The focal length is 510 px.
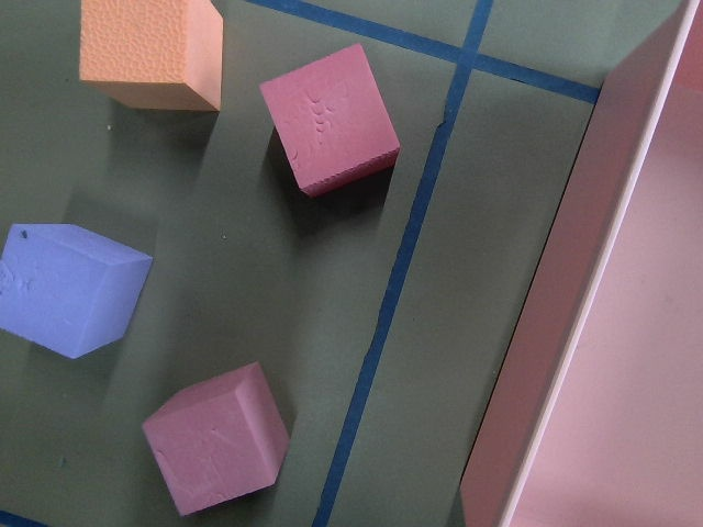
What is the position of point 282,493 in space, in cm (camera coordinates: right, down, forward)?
(-4.8, 16.0, 35.1)

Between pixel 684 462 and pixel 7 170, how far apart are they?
1.629ft

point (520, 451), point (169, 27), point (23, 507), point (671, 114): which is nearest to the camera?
point (520, 451)

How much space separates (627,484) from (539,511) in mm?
61

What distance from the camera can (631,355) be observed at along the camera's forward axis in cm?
33.4

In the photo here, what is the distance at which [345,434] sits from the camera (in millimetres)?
346

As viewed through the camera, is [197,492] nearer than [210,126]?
Yes

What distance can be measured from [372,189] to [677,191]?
196 mm

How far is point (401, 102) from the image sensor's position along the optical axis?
33.1 cm

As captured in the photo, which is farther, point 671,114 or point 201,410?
point 671,114

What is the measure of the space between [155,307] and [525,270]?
0.250 metres

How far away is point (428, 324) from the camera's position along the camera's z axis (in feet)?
1.113

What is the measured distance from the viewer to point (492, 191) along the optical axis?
332 millimetres

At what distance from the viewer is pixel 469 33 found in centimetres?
32.6

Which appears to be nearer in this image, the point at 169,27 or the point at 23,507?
the point at 169,27

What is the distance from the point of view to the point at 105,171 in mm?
341

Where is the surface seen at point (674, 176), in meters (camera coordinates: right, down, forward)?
(0.207, -0.055, 0.326)

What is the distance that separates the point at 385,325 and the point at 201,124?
18.1cm

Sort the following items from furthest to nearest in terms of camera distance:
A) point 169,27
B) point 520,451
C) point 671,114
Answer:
1. point 671,114
2. point 169,27
3. point 520,451

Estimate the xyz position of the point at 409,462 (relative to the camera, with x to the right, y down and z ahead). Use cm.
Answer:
(3.8, 13.7, 34.6)

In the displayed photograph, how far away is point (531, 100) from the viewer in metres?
0.327

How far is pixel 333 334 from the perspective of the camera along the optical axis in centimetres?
34.2

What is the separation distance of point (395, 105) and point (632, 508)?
0.312m
